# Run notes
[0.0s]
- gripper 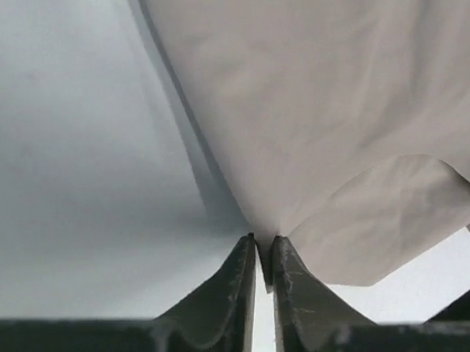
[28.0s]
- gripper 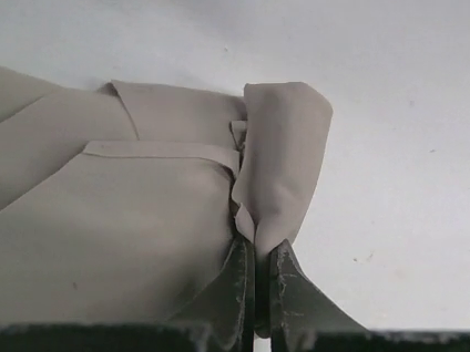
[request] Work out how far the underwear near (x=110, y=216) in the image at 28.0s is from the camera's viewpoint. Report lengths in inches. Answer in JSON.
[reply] {"answer_in": 5.4}
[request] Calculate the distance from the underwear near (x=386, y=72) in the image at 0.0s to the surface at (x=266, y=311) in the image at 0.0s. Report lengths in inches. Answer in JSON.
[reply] {"answer_in": 4.2}
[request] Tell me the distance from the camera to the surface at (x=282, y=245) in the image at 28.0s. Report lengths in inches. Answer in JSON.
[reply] {"answer_in": 5.2}
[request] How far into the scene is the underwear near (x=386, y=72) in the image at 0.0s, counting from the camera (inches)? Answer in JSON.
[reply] {"answer_in": 6.4}
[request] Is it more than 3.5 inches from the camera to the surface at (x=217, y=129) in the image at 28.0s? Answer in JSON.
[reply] {"answer": true}
